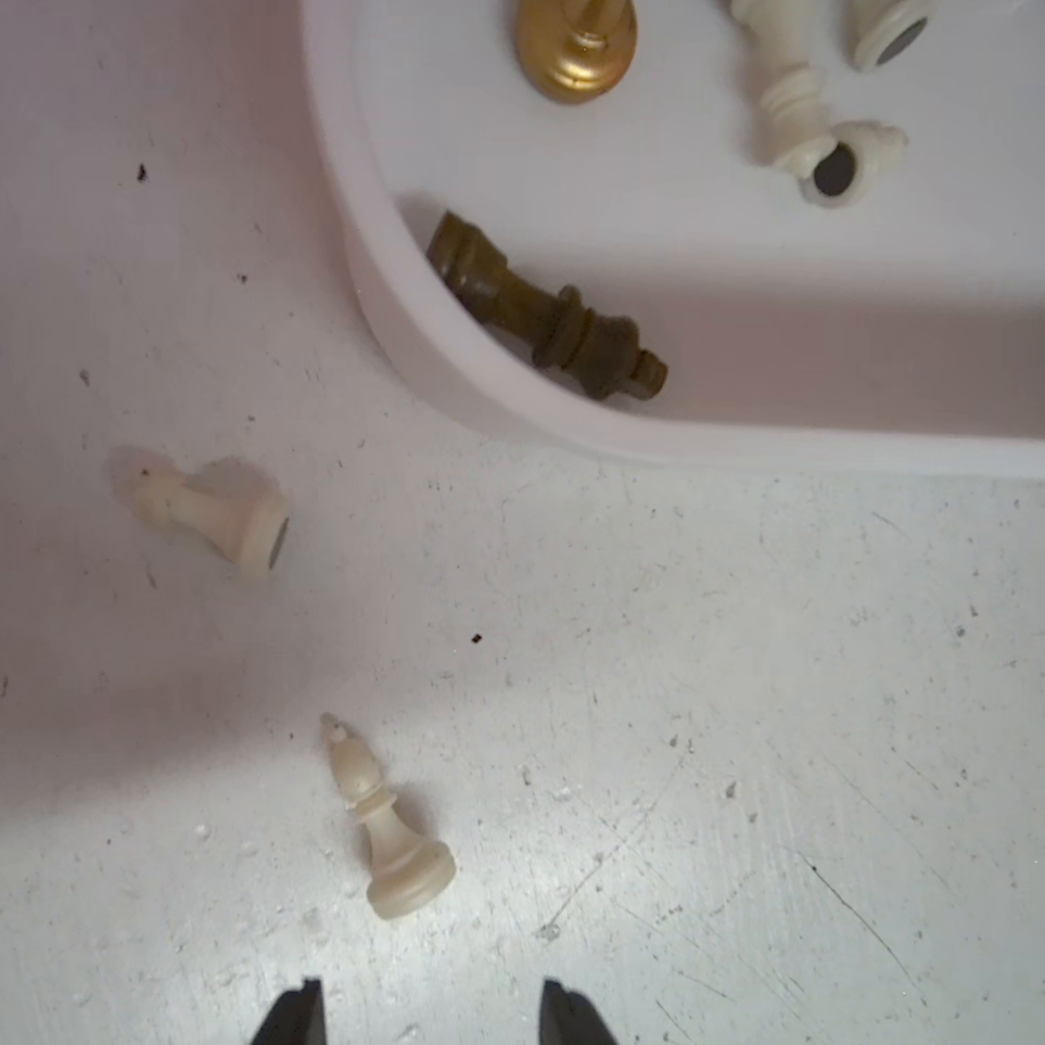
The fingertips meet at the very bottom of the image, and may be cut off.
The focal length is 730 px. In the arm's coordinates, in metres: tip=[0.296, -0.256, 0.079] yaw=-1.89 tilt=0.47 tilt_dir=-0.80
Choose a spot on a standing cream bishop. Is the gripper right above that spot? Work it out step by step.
Standing cream bishop: pixel (392, 819)
Spot straight below the gripper: (358, 852)
Offset right in the picture ≈ 0.007 m
Offset up in the picture ≈ 0.008 m
Picture right, in the arm's axes = (cos(yaw), sin(yaw)) = (cos(-1.89), sin(-1.89)) = (-0.314, -0.949)
Picture up, in the arm's axes = (-sin(yaw), cos(yaw)) = (0.949, -0.314)
Move = offset right × picture right + offset up × picture up = 0.007 × (-0.314, -0.949) + 0.008 × (0.949, -0.314) = (0.005, -0.009) m
New position = tip + move = (0.296, -0.256) + (0.005, -0.009) = (0.301, -0.265) m
Length of the move = √(0.005² + (-0.009)²) = 0.010 m
Lined up (within 0.02 m)? 0.010 < 0.02, so yes
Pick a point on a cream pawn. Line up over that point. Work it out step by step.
Cream pawn: pixel (207, 510)
Spot straight below the gripper: (358, 852)
Offset right in the picture ≈ -0.029 m
Offset up in the picture ≈ 0.068 m
Picture right, in the arm's axes = (cos(yaw), sin(yaw)) = (cos(-1.89), sin(-1.89)) = (-0.314, -0.949)
Picture up, in the arm's axes = (-sin(yaw), cos(yaw)) = (0.949, -0.314)
Move = offset right × picture right + offset up × picture up = -0.029 × (-0.314, -0.949) + 0.068 × (0.949, -0.314) = (0.074, 0.006) m
New position = tip + move = (0.296, -0.256) + (0.074, 0.006) = (0.370, -0.250) m
Length of the move = √(0.074² + 0.006²) = 0.074 m
Lined up already (within 0.02 m)? 0.074 ≥ 0.02, so no
